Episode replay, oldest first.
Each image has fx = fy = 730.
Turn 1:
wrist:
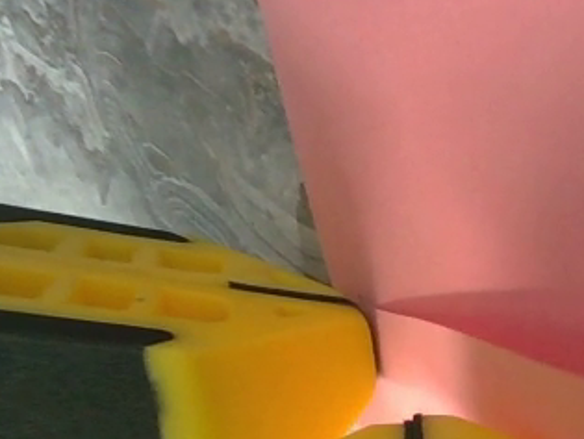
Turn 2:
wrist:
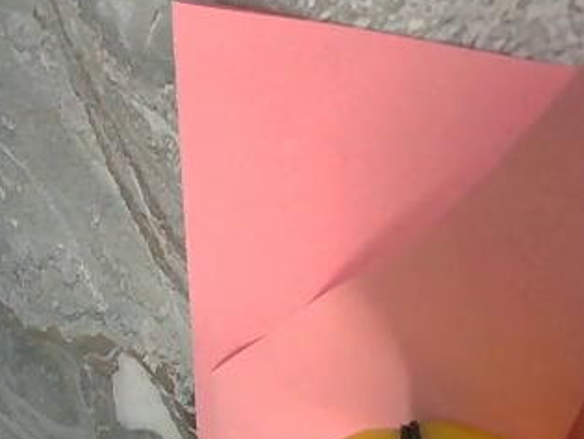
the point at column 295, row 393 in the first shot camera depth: 10.4 centimetres
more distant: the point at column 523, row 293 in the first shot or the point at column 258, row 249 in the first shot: the point at column 258, row 249 in the first shot
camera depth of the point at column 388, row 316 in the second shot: 9.1 centimetres
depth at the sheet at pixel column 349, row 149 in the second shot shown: 8.8 centimetres
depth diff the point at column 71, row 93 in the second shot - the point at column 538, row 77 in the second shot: 6.3 centimetres
